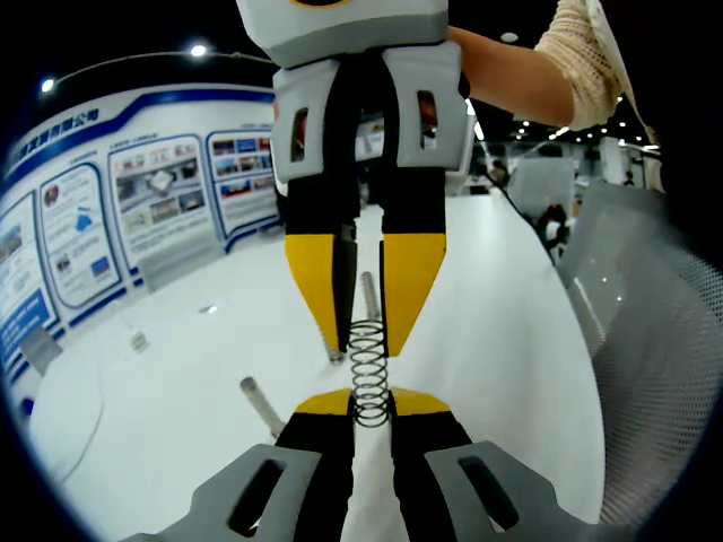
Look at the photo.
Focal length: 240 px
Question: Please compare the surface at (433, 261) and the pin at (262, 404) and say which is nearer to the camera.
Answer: surface at (433, 261)

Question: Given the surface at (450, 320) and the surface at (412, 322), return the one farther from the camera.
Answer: surface at (450, 320)

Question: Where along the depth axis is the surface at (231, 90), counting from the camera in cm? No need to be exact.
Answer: 168

